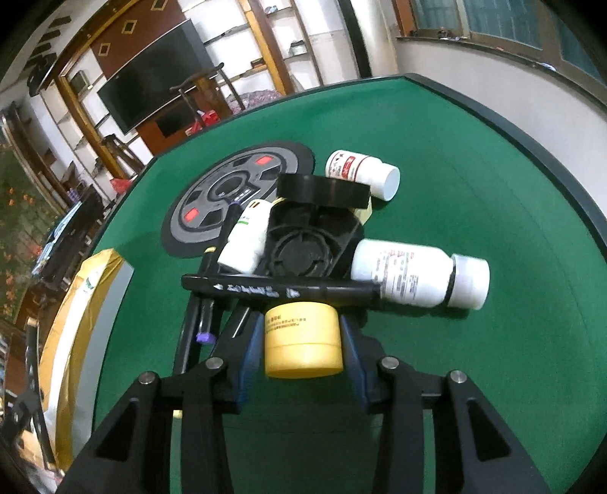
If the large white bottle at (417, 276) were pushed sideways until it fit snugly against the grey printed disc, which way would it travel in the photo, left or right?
left
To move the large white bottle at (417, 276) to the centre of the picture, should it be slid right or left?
left
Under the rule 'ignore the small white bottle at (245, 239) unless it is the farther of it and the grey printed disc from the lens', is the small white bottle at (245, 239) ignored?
yes
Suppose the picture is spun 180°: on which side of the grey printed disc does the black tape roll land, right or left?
left
